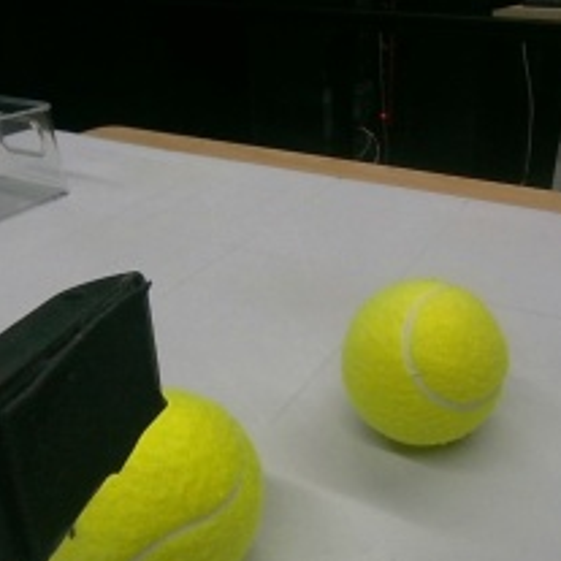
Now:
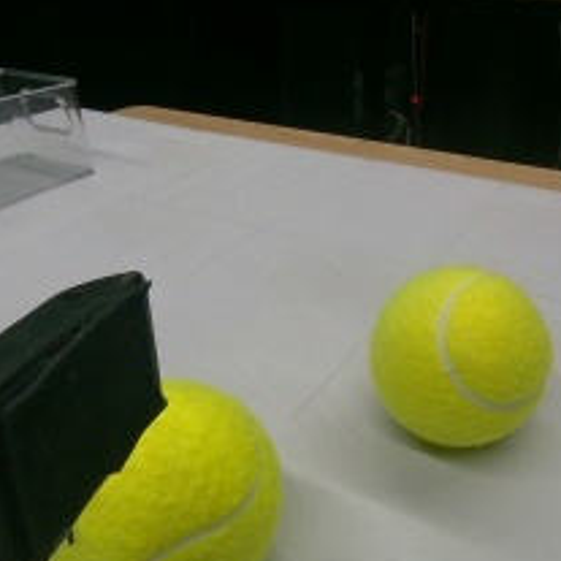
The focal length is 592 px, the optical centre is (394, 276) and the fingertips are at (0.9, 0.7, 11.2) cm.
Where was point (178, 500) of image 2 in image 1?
[170, 494]
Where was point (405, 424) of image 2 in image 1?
[373, 425]
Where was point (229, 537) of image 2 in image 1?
[216, 528]
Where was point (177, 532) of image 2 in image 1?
[169, 523]
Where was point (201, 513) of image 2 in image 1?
[191, 506]
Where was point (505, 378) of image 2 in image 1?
[464, 380]
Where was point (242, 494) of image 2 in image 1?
[227, 489]
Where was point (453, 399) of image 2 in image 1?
[418, 401]
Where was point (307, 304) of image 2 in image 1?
[281, 318]
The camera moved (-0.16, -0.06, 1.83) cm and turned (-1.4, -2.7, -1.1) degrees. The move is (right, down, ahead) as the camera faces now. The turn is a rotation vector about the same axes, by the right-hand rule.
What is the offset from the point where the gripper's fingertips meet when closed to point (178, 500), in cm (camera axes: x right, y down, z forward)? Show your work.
Same point in image 1: (170, 494)
Lens distortion: small
Without the rotation = (170, 494) rotated by (1.4, 2.7, 1.1) degrees = (199, 470)
Parallax in y = 470 - 500 = -30 px
Pixels from centre = 470 - 276 = 194 px
Depth = (focal length * move down - pixels from centre * move ahead) / parallax = (592 * (-0.06) - 194 * 1.83) / (-30) = (-35.52 - 355.02) / (-30) = -390.54 / (-30) = 13.0 cm
Right of the camera = (x - centre x) * depth / focal length = (178 - 394) * 13.0 / 592 = -4.7 cm
Down from the camera = (y - centre y) * depth / focal length = (500 - 276) * 13.0 / 592 = 4.9 cm
Offset = (right, down, depth) - fingertips = (-4.7, 4.9, 13.0) - (0.9, 0.7, 11.2) = (-5.6, 4.2, 1.8) cm
Would closing now pinch that exact spot? no
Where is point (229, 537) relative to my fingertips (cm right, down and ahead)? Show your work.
Same point in image 1: (216, 528)
Lens distortion: small
Without the rotation = (216, 528) rotated by (1.4, 2.7, 1.1) degrees = (243, 505)
Parallax in y = 505 - 537 = -32 px
Pixels from centre = 505 - 276 = 229 px
Depth = (focal length * move down - pixels from centre * move ahead) / parallax = (592 * (-0.06) - 229 * 1.83) / (-32) = (-35.52 - 419.07) / (-32) = -454.59 / (-32) = 14.2 cm
Right of the camera = (x - centre x) * depth / focal length = (229 - 394) * 14.2 / 592 = -4.0 cm
Down from the camera = (y - centre y) * depth / focal length = (537 - 276) * 14.2 / 592 = 6.3 cm
Offset = (right, down, depth) - fingertips = (-4.0, 6.3, 14.2) - (0.9, 0.7, 11.2) = (-4.9, 5.6, 3.0) cm
Would closing now pinch that exact spot? no
